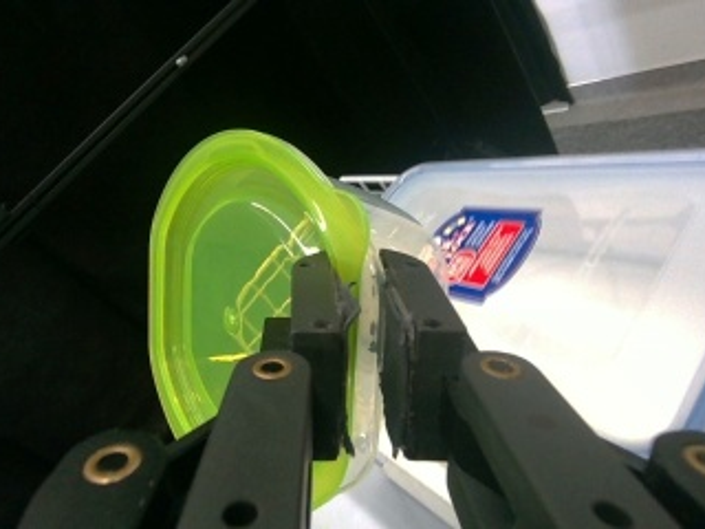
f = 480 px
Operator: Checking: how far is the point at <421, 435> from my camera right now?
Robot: approx. 0.084 meters
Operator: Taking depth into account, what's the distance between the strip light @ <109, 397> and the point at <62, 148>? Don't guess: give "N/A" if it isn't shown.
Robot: N/A
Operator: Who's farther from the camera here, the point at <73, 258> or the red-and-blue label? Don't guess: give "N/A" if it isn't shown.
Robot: the point at <73, 258>
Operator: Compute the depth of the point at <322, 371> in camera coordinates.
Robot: approx. 0.083 meters
